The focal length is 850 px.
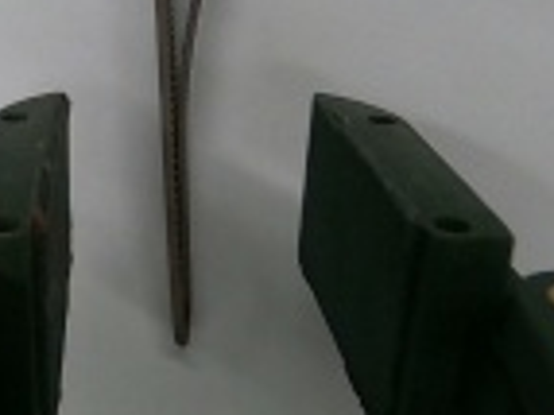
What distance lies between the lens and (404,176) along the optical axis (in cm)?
8.2

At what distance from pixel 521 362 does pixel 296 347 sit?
2.13 inches

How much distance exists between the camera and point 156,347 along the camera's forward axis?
11.9cm

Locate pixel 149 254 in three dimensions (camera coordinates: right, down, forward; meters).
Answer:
(-0.018, 0.007, 0.120)

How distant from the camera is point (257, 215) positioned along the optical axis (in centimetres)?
12.2

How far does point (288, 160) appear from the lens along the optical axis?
0.405 ft

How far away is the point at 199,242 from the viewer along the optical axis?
0.397ft

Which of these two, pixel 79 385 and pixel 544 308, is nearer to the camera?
pixel 544 308

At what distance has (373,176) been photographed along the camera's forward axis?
0.271 ft

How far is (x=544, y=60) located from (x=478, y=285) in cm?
6.4

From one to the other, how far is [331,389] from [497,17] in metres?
0.059

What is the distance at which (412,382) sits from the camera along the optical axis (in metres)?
0.078

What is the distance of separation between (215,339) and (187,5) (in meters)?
0.049

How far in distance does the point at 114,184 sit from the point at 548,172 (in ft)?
0.201

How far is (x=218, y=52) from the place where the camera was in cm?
12.4

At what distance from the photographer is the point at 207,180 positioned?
0.122 meters

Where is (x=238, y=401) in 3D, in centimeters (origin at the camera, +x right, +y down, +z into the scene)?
(-0.6, 2.7, 12.0)

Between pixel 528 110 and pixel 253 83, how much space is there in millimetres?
39

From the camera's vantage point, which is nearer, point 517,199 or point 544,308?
point 544,308

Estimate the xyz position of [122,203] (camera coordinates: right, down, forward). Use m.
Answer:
(-0.022, -0.001, 0.120)
